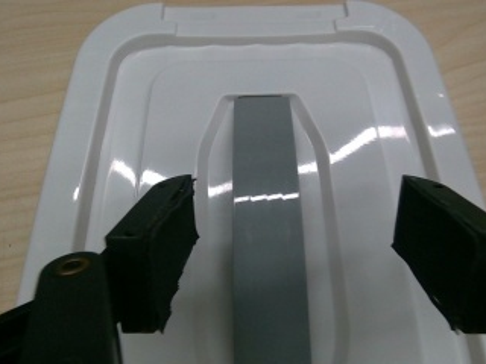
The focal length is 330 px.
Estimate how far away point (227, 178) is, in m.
0.143
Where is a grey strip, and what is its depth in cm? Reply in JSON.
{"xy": [269, 275], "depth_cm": 11.8}
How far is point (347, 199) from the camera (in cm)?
14.1
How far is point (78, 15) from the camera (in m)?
0.175
